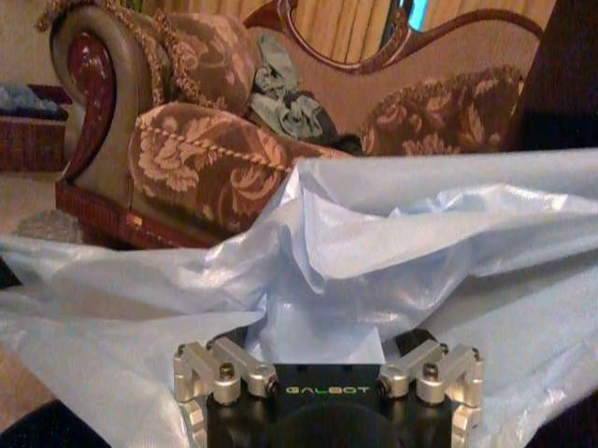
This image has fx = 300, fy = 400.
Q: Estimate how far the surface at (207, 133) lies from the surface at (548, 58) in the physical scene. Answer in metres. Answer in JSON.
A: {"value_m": 0.741}
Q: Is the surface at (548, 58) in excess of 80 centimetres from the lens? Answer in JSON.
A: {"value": false}
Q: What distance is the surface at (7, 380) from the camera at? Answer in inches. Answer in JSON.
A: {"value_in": 25.8}
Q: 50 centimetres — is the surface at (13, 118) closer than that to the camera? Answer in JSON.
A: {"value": false}
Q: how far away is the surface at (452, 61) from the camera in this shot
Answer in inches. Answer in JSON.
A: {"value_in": 60.0}
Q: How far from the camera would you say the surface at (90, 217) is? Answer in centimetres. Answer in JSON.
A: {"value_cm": 100.2}
